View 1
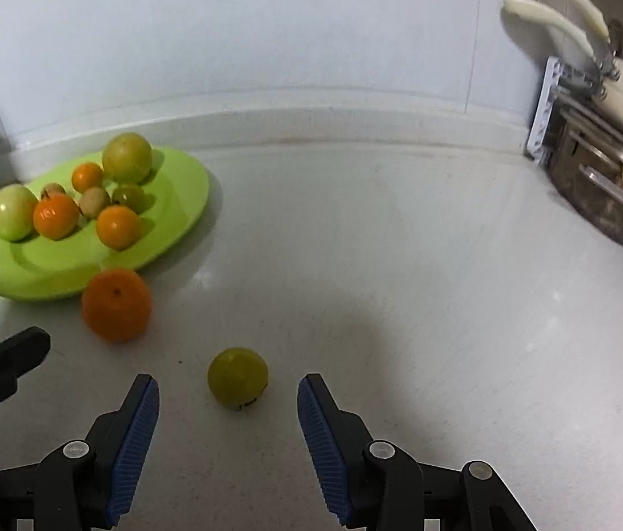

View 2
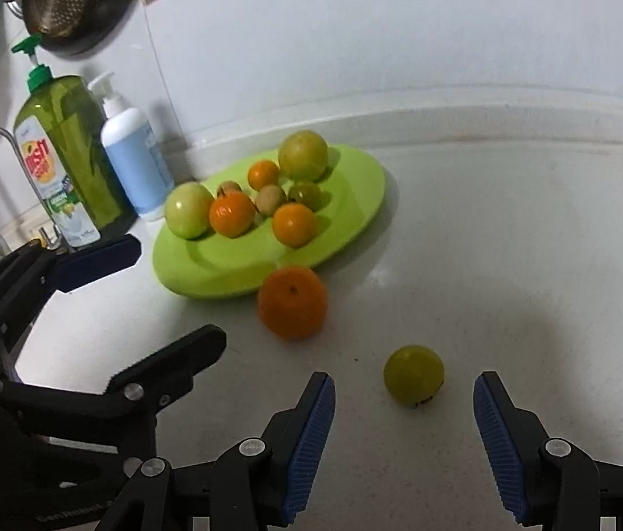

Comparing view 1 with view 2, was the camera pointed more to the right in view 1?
yes
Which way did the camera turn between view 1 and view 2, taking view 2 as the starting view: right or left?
right
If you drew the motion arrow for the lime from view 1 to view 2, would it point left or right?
right
